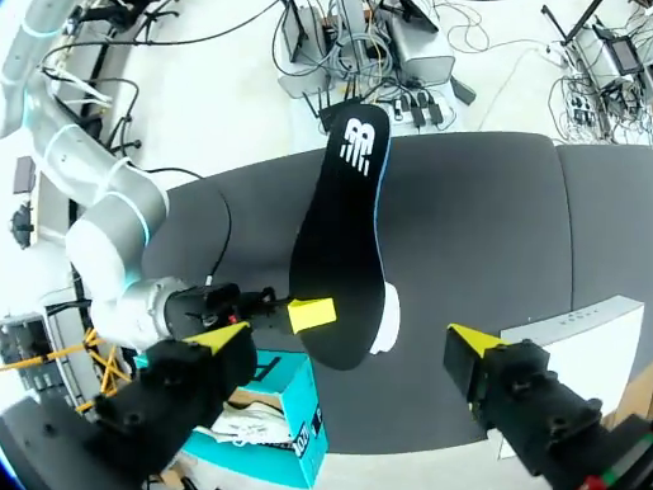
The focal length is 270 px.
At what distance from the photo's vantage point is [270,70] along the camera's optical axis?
1335 millimetres

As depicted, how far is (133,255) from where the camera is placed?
0.28 m

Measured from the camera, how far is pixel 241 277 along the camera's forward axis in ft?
1.82

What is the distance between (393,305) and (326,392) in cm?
25.9

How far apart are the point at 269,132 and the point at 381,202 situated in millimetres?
1085

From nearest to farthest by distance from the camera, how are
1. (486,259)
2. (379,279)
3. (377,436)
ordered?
(379,279) < (486,259) < (377,436)

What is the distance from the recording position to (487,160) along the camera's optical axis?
42.4 cm

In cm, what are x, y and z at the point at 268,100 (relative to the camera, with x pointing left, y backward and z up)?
(34.2, -133.4, 80.8)

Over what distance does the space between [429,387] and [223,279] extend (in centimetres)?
49.9

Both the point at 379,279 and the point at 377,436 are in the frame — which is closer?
the point at 379,279

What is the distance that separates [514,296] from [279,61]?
1243 millimetres

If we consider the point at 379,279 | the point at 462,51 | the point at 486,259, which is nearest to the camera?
the point at 379,279

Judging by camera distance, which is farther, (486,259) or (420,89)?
(420,89)

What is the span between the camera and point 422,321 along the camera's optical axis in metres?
0.47

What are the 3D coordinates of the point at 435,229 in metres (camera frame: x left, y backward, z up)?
(-0.197, -0.456, 0.028)

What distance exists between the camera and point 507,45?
967 mm

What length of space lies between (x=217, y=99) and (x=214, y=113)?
0.10 metres

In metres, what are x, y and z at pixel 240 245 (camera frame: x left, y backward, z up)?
(0.185, -0.553, -0.002)

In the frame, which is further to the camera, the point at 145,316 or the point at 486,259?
the point at 486,259

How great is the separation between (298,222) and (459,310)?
353 mm

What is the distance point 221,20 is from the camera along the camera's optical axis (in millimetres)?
1469

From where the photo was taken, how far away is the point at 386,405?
490mm

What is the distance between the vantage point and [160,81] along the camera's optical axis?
5.292ft
